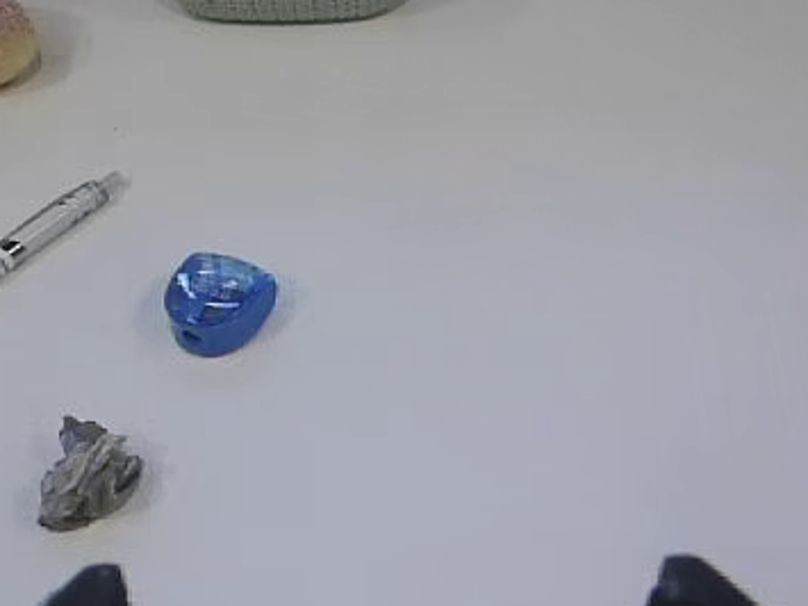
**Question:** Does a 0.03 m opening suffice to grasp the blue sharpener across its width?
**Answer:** no

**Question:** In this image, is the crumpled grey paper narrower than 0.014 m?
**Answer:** no

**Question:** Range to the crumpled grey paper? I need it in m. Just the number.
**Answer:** 0.371

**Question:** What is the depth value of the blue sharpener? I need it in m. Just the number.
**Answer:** 0.414

